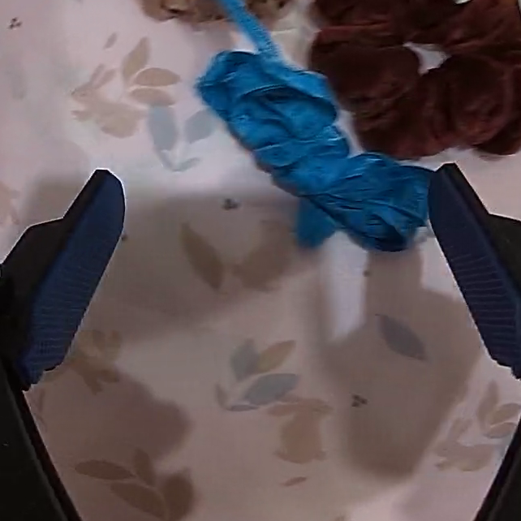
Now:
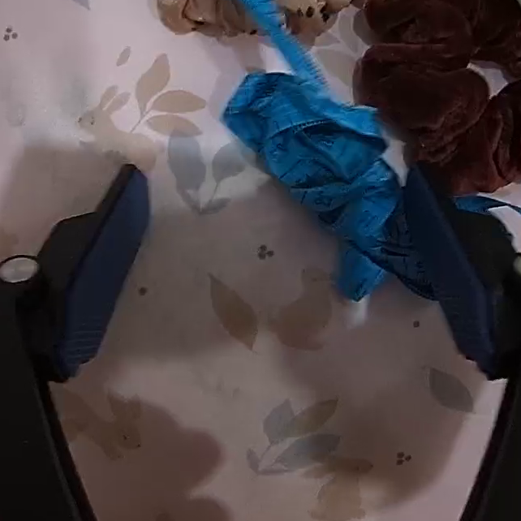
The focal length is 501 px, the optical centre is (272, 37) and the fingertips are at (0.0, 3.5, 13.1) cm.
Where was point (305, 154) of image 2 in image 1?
[266, 116]
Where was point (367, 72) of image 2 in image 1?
[316, 51]
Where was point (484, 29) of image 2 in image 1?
[422, 14]
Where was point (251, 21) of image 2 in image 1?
[218, 8]
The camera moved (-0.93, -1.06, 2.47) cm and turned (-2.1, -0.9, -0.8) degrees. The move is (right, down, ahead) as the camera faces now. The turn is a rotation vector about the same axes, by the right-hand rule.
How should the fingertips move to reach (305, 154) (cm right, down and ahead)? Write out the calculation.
Same point in image 1: (266, 116)
Lens distortion: small
Corrected for the turn = (266, 116) rotated by (2.1, 0.9, 0.8) degrees = (273, 97)
Shift in y = 97 - 154 = -57 px
Pixels from centre = 97 - 37 = 60 px
Depth = (focal length * move down - pixels from centre * move ahead) / shift = (501 * (-1.06) - 60 * 2.47) / (-57) = (-531.06 - 148.2) / (-57) = -679.26 / (-57) = 11.9 cm
Right of the camera = (x - centre x) * depth / focal length = (305 - 272) * 11.9 / 501 = 0.8 cm
Down from the camera = (y - centre y) * depth / focal length = (154 - 37) * 11.9 / 501 = 2.8 cm
Offset = (right, down, depth) - fingertips = (0.8, 2.8, 11.9) - (0.0, 3.5, 13.1) = (0.8, -0.7, -1.2) cm
Between the fingers? yes
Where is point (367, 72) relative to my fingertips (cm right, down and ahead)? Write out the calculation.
Same point in image 1: (316, 51)
Lens distortion: small
Corrected for the turn = (316, 51) rotated by (2.1, 0.9, 0.8) degrees = (324, 33)
Shift in x = 324 - 367 = -43 px
Pixels from centre = 324 - 272 = 52 px
Depth = (focal length * move right - pixels from centre * move ahead) / shift = (501 * (-0.93) - 52 * 2.47) / (-43) = (-465.93 - 128.44) / (-43) = -594.37 / (-43) = 13.8 cm
Right of the camera = (x - centre x) * depth / focal length = (367 - 272) * 13.8 / 501 = 2.6 cm
Down from the camera = (y - centre y) * depth / focal length = (72 - 37) * 13.8 / 501 = 1.0 cm
Offset = (right, down, depth) - fingertips = (2.6, 1.0, 13.8) - (0.0, 3.5, 13.1) = (2.6, -2.5, 0.7) cm
Between the fingers? no
